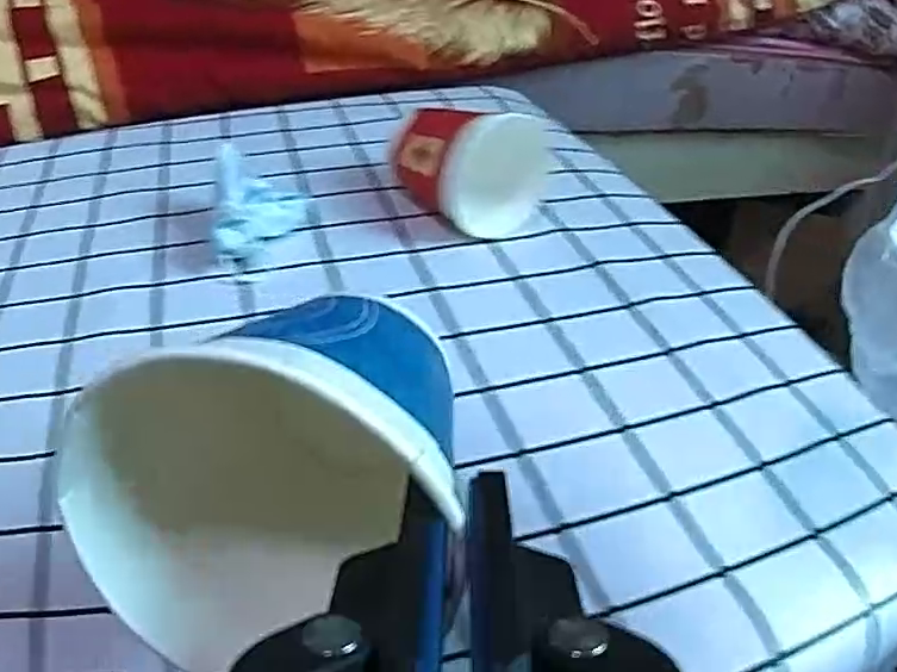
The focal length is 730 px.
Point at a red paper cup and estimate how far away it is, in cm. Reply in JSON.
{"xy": [477, 169], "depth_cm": 38.5}
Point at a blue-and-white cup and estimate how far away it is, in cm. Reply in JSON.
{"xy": [225, 471], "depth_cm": 13.8}
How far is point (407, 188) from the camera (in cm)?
45.5
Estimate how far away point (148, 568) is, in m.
0.130
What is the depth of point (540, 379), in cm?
31.1
